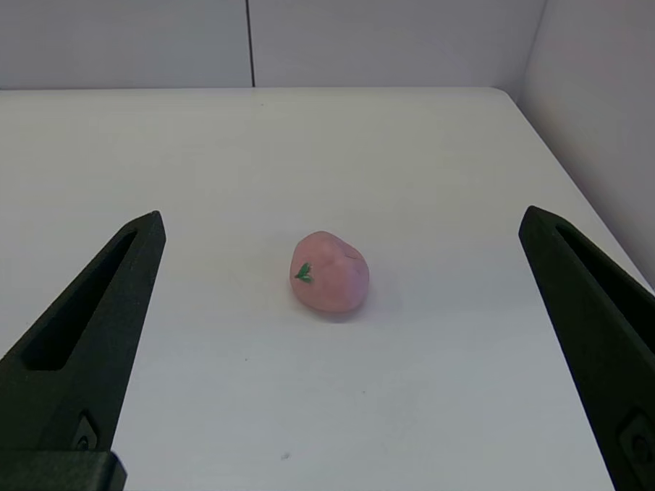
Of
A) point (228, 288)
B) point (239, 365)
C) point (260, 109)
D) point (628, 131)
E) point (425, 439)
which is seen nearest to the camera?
point (425, 439)

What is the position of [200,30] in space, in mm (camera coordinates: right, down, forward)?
(-170, -287, 610)

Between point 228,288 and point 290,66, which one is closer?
point 228,288

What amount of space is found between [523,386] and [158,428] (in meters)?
0.217

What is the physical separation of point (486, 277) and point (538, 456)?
140 mm

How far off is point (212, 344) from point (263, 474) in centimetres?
9.5

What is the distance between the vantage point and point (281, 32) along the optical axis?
61.4 cm

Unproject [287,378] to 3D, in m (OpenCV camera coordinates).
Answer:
(-0.025, 0.083, 0.289)

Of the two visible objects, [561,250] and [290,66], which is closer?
[561,250]

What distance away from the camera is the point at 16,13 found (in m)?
0.588

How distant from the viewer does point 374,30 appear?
0.616 metres

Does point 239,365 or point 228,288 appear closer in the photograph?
point 239,365

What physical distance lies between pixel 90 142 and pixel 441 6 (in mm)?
466

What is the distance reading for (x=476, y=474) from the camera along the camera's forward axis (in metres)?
0.248

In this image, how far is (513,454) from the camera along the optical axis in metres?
0.257

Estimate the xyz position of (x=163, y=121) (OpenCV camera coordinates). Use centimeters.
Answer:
(-20.7, -15.6, 57.4)

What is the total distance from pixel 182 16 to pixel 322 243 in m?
0.444

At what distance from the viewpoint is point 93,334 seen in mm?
78

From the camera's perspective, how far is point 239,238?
0.395 m

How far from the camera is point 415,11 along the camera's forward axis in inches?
23.71

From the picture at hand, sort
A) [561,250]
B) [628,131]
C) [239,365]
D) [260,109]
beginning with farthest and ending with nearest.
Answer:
[260,109] > [628,131] > [239,365] > [561,250]

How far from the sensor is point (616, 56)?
0.465 metres

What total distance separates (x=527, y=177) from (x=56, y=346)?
18.86 inches
